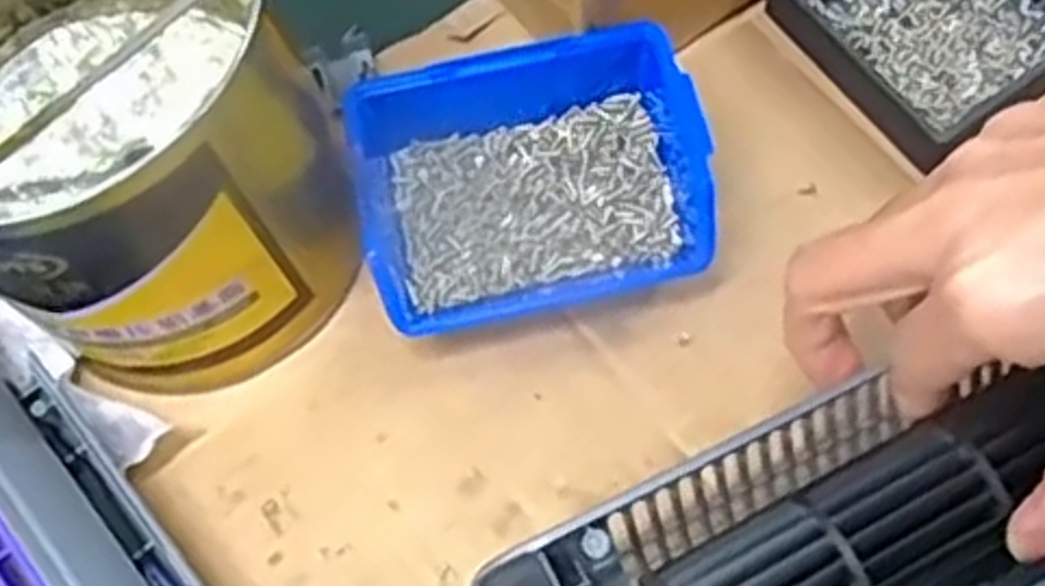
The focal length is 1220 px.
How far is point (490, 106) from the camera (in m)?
0.390
